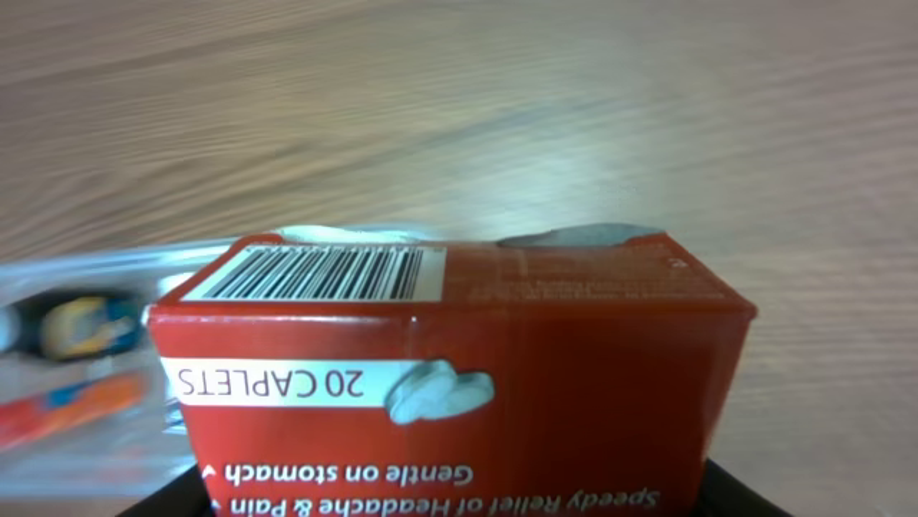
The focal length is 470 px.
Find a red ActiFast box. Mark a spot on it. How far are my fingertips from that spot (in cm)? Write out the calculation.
Where the fingertips would meet: at (453, 427), depth ≈ 9.5 cm
Red ActiFast box: at (435, 379), depth ≈ 5.5 cm
Ahead = object depth - fingertip depth = 5.5 - 9.5 = -4.0 cm
Right of the fingertips ≈ -0.2 cm
Down from the fingertips ≈ -2.0 cm
Distance = √(ahead² + right² + down²) = √((-4.0)² + (-0.2)² + (-2.0)²) = 4.5 cm
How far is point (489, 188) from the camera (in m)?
0.326
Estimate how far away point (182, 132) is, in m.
0.370
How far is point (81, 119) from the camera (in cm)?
38.6
